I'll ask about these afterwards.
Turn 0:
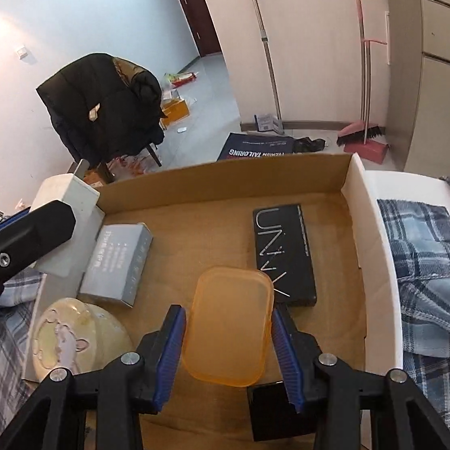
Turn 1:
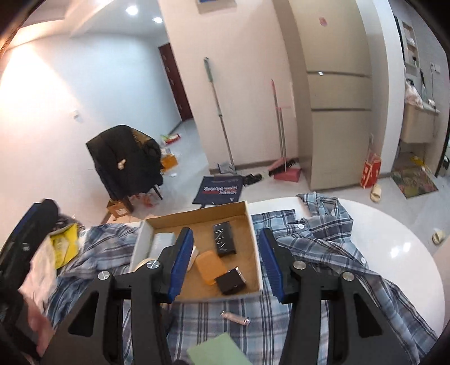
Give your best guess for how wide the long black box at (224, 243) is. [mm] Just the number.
35
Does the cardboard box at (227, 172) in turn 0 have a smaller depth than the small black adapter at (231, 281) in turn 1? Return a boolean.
true
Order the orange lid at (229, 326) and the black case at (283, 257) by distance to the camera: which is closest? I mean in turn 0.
orange lid
